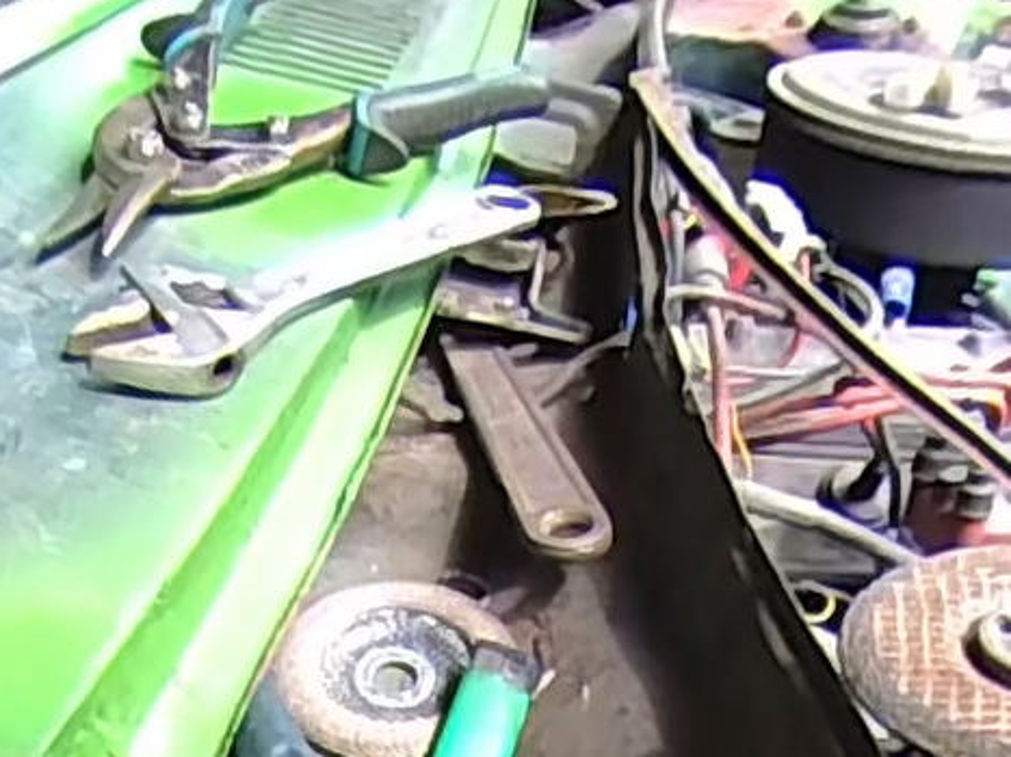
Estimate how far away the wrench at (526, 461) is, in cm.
53.6
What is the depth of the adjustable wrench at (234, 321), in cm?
40.7
